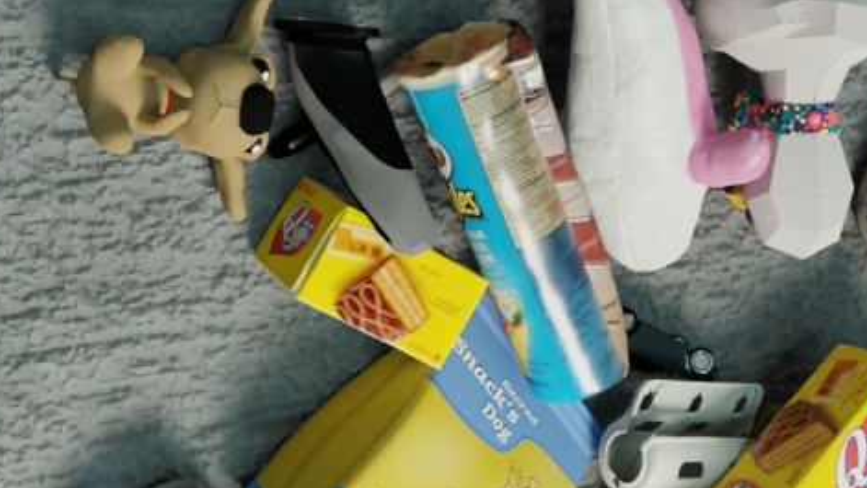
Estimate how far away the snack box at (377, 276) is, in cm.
99.3
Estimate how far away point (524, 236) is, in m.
0.963
